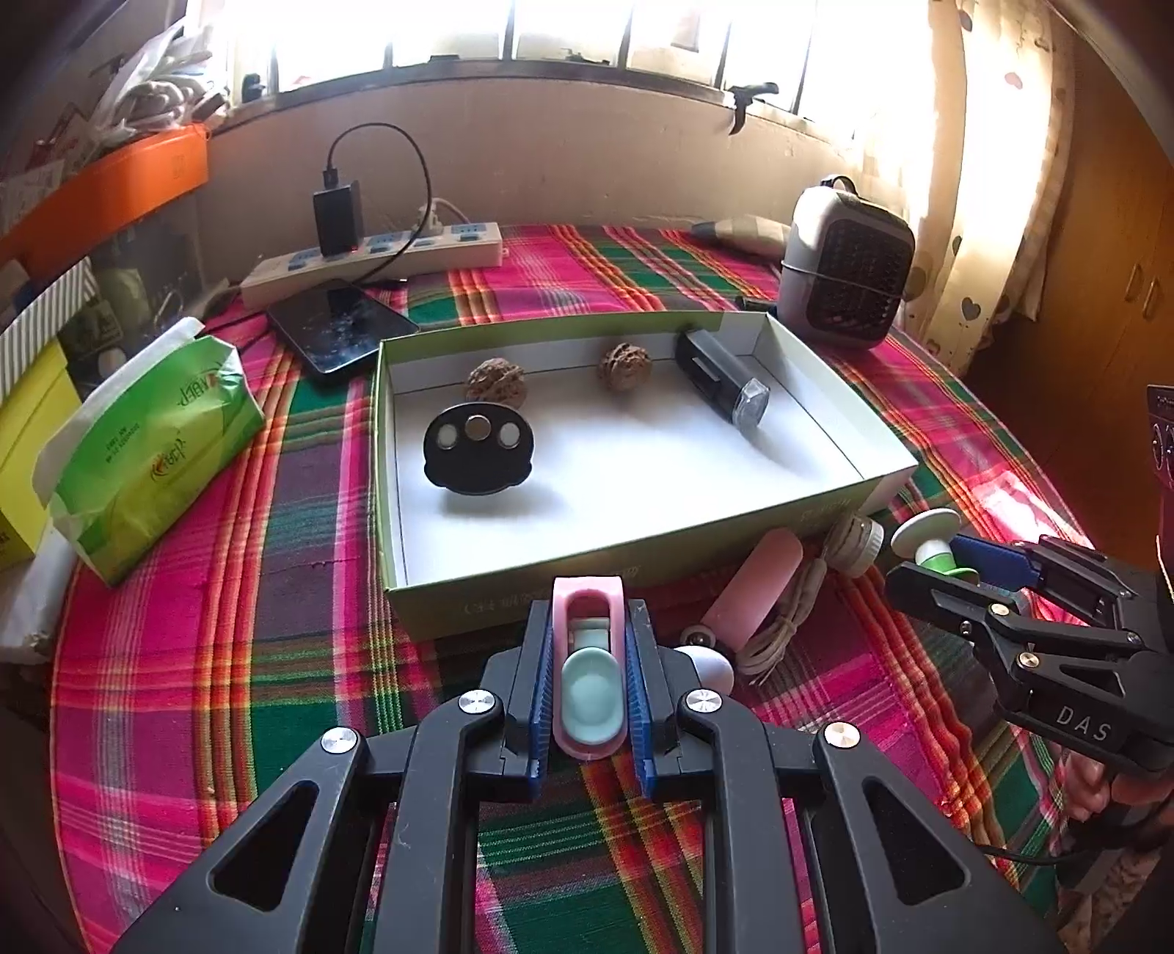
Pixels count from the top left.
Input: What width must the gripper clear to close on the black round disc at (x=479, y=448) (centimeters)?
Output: That'd be about 4.6 centimeters.
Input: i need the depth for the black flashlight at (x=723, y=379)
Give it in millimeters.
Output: Roughly 228 millimeters.
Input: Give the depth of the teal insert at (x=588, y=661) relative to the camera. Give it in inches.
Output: Maybe 4.0 inches.
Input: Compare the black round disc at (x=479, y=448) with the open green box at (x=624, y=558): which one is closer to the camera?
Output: The open green box, by the look of it.
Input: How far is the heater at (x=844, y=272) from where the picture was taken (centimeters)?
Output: Approximately 27.6 centimeters.
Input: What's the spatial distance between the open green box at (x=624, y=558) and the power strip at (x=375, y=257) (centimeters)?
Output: Around 35.0 centimeters.
